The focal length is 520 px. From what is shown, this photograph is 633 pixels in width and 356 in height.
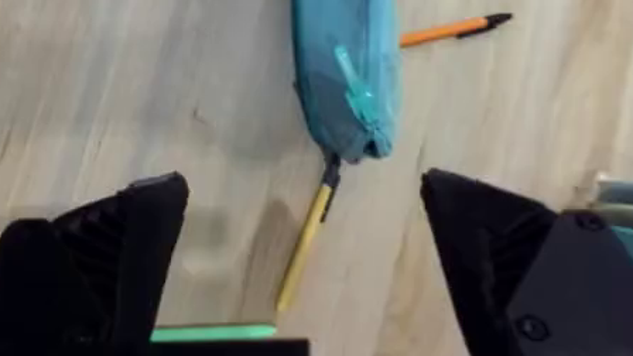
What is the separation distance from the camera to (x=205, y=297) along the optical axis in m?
0.425

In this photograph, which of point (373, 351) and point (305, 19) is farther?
point (373, 351)

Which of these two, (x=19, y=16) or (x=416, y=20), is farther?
(x=416, y=20)

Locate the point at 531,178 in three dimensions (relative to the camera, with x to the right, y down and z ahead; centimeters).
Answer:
(21.8, 0.0, 53.2)

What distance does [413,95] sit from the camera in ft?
1.582

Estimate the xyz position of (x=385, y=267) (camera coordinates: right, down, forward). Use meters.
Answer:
(0.062, 0.082, 0.479)

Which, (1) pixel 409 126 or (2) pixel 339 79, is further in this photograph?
(1) pixel 409 126

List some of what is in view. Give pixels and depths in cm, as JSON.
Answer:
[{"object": "yellow pen", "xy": [307, 243], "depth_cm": 44.6}]

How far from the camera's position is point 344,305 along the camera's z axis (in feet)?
1.531

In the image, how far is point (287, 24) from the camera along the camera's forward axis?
438mm

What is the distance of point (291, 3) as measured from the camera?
0.438 m

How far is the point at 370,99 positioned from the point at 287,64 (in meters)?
0.109

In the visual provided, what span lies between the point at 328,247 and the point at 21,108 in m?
0.268

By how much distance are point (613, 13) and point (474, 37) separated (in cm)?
18.6

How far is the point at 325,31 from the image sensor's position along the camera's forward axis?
1.293ft

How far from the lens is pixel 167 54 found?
1.330 feet

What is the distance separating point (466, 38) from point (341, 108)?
0.640ft

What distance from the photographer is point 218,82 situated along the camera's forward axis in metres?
0.420
